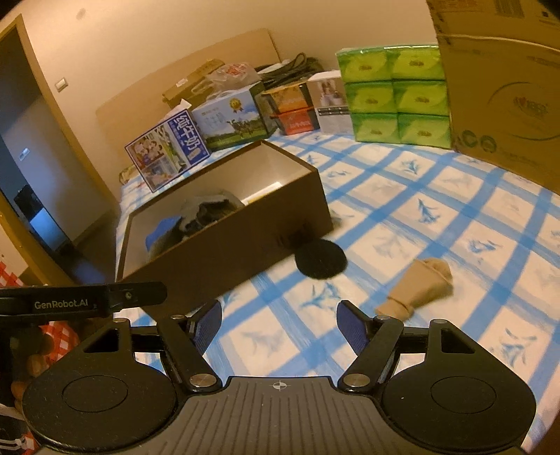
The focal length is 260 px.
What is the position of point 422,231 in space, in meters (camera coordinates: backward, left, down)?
(-0.356, -0.217, -0.015)

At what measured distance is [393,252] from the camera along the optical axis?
0.351 metres

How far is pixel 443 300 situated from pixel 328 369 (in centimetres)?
16.2

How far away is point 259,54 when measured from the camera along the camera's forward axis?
1538mm

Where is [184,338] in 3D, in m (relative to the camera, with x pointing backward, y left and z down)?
(-0.078, 0.031, 0.032)

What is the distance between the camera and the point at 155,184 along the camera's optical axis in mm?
910

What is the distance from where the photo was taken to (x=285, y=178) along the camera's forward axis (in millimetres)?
547

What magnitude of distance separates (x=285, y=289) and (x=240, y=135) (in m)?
0.738

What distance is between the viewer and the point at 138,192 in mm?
1012

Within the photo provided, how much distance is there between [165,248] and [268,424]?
0.420 metres

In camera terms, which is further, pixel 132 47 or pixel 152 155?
pixel 132 47

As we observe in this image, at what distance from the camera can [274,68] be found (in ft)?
4.378

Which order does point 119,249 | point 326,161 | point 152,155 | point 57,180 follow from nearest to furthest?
point 326,161 < point 119,249 < point 152,155 < point 57,180

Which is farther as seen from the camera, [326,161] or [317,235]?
[326,161]

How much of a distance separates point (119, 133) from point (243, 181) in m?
1.341

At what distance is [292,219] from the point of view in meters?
0.388

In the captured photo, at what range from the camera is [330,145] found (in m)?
0.661

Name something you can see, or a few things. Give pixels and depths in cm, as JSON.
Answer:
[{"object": "checked cloth", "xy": [473, 196], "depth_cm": 36.0}, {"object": "brown box", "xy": [224, 242], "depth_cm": 36.2}]
